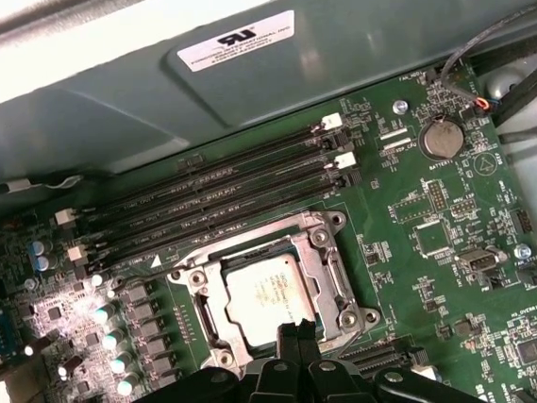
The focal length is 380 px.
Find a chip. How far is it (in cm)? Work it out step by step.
Position in the image: (529, 350)
Endpoints: (526, 340), (534, 362)
Apparent size = √((534 - 526)² + (362 - 340)²) = 23 px
Real size ≈ 1.2 cm
Distance from the camera = focal length · real size / apparent size = 380 · 1.2 / 23 = 19.8 cm
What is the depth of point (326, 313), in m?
0.196
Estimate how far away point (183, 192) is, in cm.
20.7
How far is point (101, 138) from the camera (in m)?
0.145
